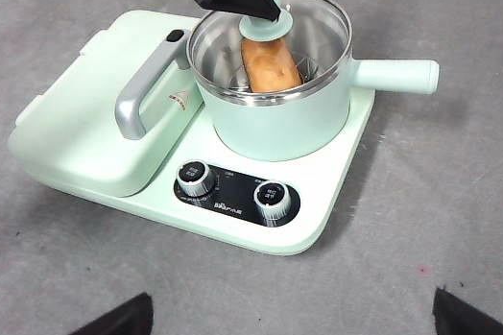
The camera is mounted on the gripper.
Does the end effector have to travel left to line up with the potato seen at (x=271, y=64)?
yep

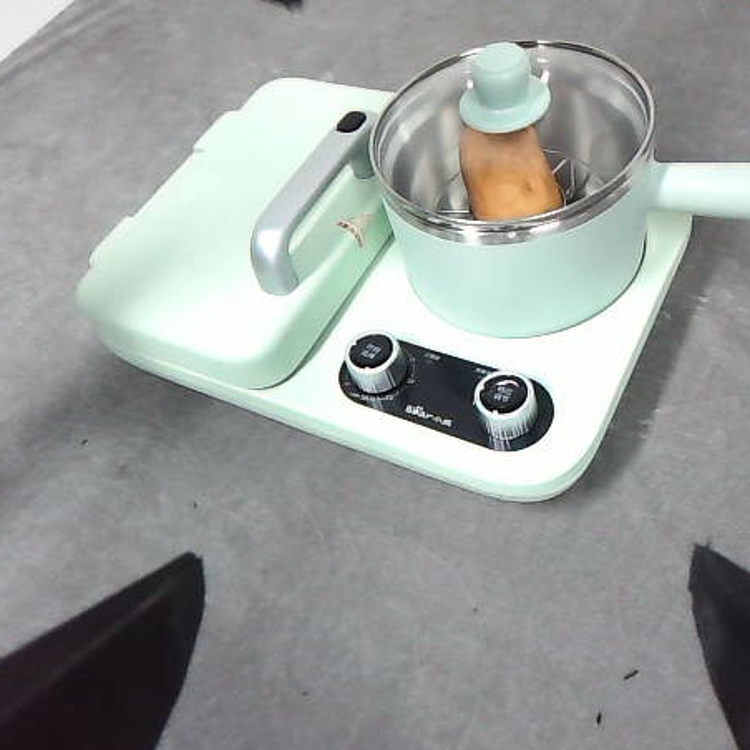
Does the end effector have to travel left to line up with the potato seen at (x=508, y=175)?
nope

